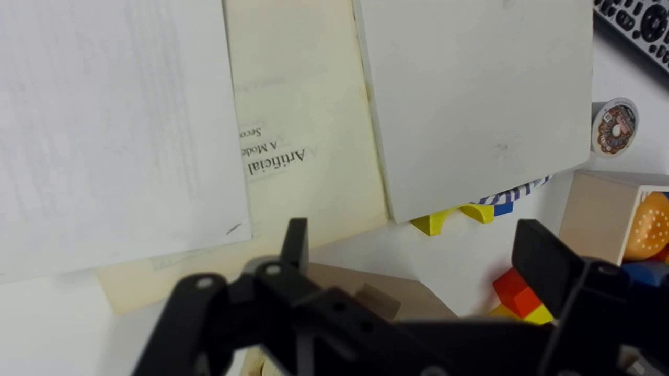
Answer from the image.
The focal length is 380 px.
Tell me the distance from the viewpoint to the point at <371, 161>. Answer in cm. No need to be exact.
The point at <371, 161> sits about 26 cm away.
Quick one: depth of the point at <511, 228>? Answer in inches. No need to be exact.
Estimated at 15 in.
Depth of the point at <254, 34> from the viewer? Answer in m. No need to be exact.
The point at <254, 34> sits about 0.22 m away.
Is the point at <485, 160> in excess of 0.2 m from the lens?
yes
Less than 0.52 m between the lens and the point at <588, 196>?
yes
